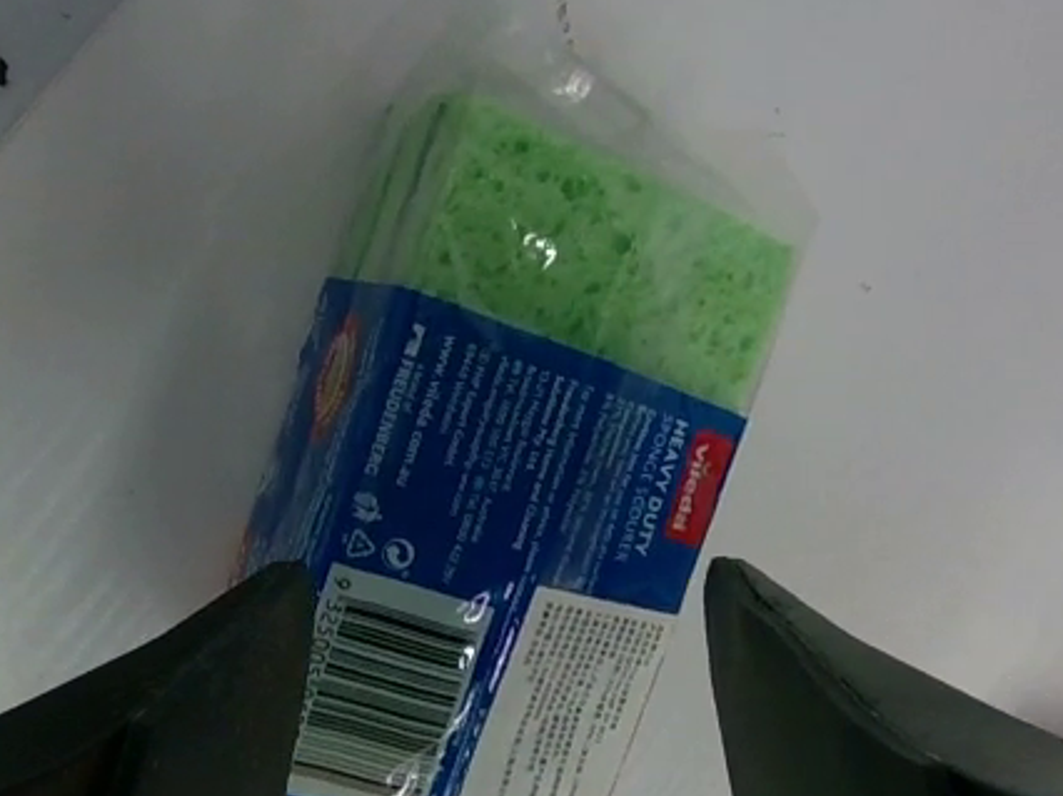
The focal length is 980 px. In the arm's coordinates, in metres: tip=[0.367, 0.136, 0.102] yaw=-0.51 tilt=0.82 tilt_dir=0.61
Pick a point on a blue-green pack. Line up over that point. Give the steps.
Blue-green pack: pixel (540, 437)
Where the gripper would land: (471, 565)
Offset right in the picture ≈ 0.012 m
Offset up in the picture ≈ 0.021 m
Picture right, in the arm's axes = (cos(yaw), sin(yaw)) = (cos(-0.51), sin(-0.51)) = (0.873, -0.488)
Picture up, in the arm's axes = (-sin(yaw), cos(yaw)) = (0.488, 0.873)
Move = offset right × picture right + offset up × picture up = 0.012 × (0.873, -0.488) + 0.021 × (0.488, 0.873) = (0.021, 0.012) m
Goal = tip + move = (0.367, 0.136) + (0.021, 0.012) = (0.388, 0.148) m
Distance to move = √(0.021² + 0.012²) = 0.024 m
Lined up to begin with (within 0.02 m)? 0.024 ≥ 0.02, so no
